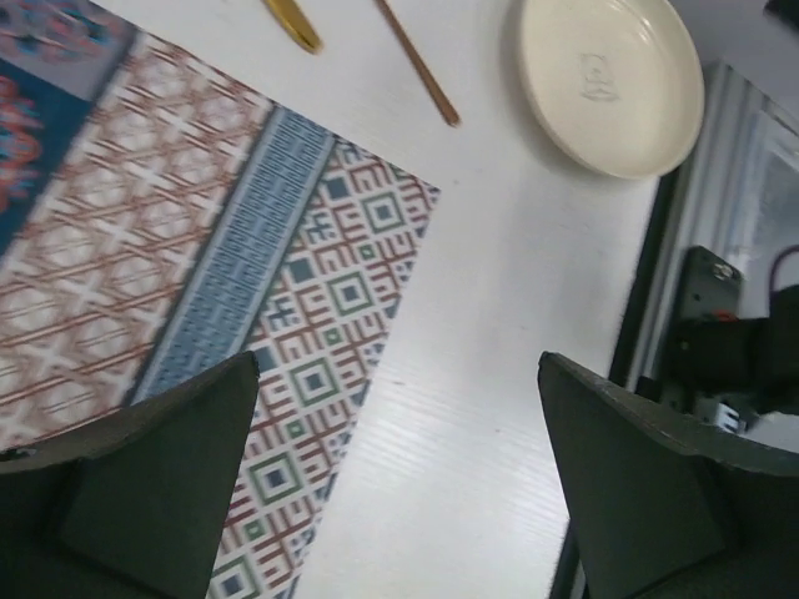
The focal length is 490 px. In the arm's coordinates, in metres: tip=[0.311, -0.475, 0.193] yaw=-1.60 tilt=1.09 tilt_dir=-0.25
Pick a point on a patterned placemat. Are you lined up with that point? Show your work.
Patterned placemat: at (190, 225)
Spot straight below the gripper: (293, 375)
Offset right in the picture ≈ -0.065 m
Offset up in the picture ≈ 0.088 m
Picture right, in the arm's axes = (cos(yaw), sin(yaw)) = (cos(-1.60), sin(-1.60)) = (-0.029, -1.000)
Picture up, in the arm's axes = (-sin(yaw), cos(yaw)) = (1.000, -0.029)
Move = offset right * picture right + offset up * picture up = -0.065 * (-0.029, -1.000) + 0.088 * (1.000, -0.029) = (0.090, 0.062) m
Goal = tip + move = (0.311, -0.475) + (0.090, 0.062) = (0.401, -0.413) m
Length of the move = sqrt(0.090^2 + 0.062^2) = 0.109 m
Lined up (within 0.02 m)? 0.109 >= 0.02, so no
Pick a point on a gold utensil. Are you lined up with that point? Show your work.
Gold utensil: at (447, 111)
Spot straight below the gripper: (293, 375)
Offset right in the picture ≈ 0.106 m
Offset up in the picture ≈ 0.198 m
Picture right, in the arm's axes = (cos(yaw), sin(yaw)) = (cos(-1.60), sin(-1.60)) = (-0.029, -1.000)
Picture up, in the arm's axes = (-sin(yaw), cos(yaw)) = (1.000, -0.029)
Move = offset right * picture right + offset up * picture up = 0.106 * (-0.029, -1.000) + 0.198 * (1.000, -0.029) = (0.195, -0.112) m
Goal = tip + move = (0.311, -0.475) + (0.195, -0.112) = (0.506, -0.587) m
Length of the move = sqrt(0.195^2 + (-0.112)^2) = 0.225 m
Lined up (within 0.02 m)? 0.225 >= 0.02, so no
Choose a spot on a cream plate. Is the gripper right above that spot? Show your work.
Cream plate: at (612, 71)
Spot straight below the gripper: (293, 375)
Offset right in the picture ≈ 0.271 m
Offset up in the picture ≈ 0.273 m
Picture right, in the arm's axes = (cos(yaw), sin(yaw)) = (cos(-1.60), sin(-1.60)) = (-0.029, -1.000)
Picture up, in the arm's axes = (-sin(yaw), cos(yaw)) = (1.000, -0.029)
Move = offset right * picture right + offset up * picture up = 0.271 * (-0.029, -1.000) + 0.273 * (1.000, -0.029) = (0.265, -0.279) m
Goal = tip + move = (0.311, -0.475) + (0.265, -0.279) = (0.576, -0.754) m
Length of the move = sqrt(0.265^2 + (-0.279)^2) = 0.385 m
Lined up (within 0.02 m)? 0.385 >= 0.02, so no
